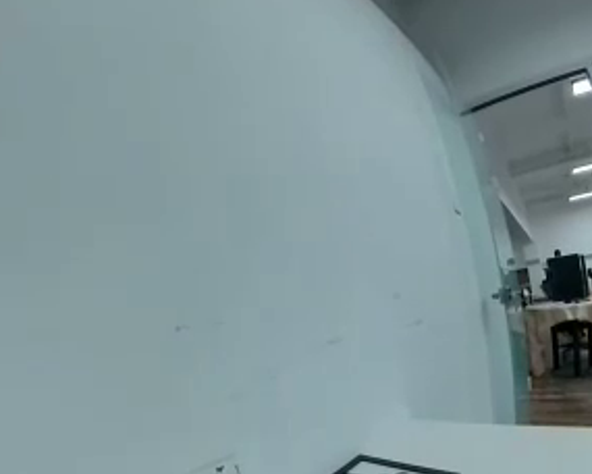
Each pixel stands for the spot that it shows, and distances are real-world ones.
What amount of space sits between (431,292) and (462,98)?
5.260ft

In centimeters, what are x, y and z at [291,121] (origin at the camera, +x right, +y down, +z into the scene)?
(-0.8, -23.8, 66.5)

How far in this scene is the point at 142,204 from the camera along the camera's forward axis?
0.383 m

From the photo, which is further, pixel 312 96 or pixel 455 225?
pixel 455 225

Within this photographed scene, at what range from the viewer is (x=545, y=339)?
2621 mm

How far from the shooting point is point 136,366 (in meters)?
0.303

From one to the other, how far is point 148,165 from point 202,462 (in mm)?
389

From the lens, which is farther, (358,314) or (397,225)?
(397,225)

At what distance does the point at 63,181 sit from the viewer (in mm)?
325

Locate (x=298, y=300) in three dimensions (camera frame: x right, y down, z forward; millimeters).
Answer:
(3, 102, 507)

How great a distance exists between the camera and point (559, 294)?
244.0 cm

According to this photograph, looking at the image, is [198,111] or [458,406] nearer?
[198,111]

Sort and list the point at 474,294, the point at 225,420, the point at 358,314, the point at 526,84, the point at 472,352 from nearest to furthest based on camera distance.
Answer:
the point at 225,420, the point at 358,314, the point at 472,352, the point at 474,294, the point at 526,84

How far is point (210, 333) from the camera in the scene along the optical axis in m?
0.380

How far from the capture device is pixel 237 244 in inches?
18.18

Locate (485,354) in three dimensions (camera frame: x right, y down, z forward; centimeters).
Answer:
(82.6, 46.1, 116.4)

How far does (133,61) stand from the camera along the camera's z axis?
17.68 inches

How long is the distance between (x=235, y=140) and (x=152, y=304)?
31.0 cm

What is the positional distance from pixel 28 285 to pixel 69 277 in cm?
4.4

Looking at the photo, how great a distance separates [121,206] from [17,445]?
0.285 meters

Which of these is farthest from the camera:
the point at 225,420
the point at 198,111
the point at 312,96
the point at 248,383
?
the point at 312,96

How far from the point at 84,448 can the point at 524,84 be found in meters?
2.622

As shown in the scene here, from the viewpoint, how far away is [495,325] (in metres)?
1.256
